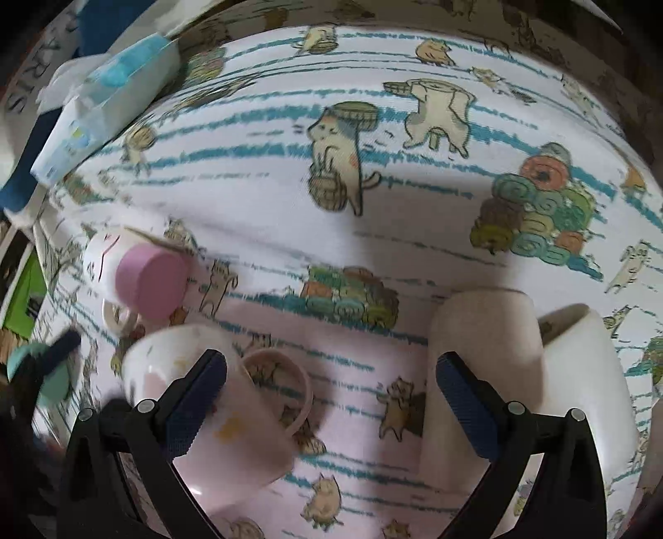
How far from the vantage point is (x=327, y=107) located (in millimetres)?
82

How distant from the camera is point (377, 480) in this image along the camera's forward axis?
0.423 feet

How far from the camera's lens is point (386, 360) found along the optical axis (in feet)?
0.570

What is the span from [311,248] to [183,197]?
93 millimetres

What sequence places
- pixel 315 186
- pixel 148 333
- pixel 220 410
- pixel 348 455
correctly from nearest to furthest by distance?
pixel 220 410 → pixel 315 186 → pixel 348 455 → pixel 148 333

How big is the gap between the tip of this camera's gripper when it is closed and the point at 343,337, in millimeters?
58

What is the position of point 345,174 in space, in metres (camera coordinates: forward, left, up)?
(0.106, -0.006, 0.046)

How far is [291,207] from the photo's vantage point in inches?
5.09

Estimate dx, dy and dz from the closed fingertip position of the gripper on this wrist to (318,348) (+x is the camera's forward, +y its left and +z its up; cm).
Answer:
(5.5, 1.1, -1.4)

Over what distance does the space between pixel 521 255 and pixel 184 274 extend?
0.262 meters

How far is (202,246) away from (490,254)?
0.214 m

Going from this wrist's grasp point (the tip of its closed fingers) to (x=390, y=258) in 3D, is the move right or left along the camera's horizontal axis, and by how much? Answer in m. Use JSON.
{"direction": "right", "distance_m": 0.032}

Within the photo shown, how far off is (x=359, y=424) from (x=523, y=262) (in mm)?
144

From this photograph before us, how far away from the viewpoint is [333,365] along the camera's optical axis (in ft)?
0.578

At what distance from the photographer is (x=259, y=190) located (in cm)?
12.5

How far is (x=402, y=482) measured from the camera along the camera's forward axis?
0.412ft

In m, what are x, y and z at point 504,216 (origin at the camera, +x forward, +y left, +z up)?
(0.095, -0.079, 0.029)

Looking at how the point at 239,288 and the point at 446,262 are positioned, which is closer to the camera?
the point at 446,262

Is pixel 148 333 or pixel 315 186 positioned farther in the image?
pixel 148 333

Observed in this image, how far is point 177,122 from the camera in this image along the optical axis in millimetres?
97

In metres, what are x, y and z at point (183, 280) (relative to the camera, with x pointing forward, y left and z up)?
(0.212, 0.140, 0.000)

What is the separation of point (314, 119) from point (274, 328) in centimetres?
15.4

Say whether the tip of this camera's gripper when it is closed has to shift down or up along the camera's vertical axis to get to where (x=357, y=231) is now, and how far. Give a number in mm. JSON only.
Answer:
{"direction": "up", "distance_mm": 62}

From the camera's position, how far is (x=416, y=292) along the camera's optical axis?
0.525 ft

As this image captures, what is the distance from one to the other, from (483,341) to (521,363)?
0.084ft

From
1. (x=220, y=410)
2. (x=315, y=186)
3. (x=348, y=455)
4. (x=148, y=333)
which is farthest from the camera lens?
(x=148, y=333)

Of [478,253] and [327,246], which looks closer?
[478,253]
